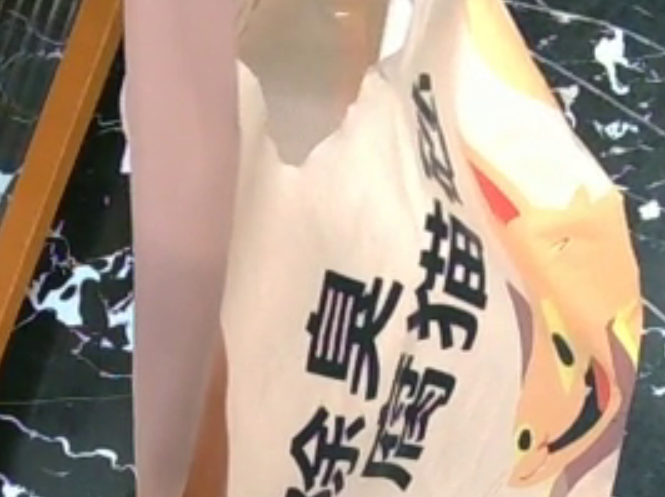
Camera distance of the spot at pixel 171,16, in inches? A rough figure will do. 4 inches
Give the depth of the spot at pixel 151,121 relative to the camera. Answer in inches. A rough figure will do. 4 inches
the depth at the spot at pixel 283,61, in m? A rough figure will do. 0.16 metres
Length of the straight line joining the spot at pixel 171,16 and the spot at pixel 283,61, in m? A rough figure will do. 0.07 metres
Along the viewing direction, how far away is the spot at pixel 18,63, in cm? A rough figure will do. 43 centimetres
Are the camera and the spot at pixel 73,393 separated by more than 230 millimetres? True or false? true
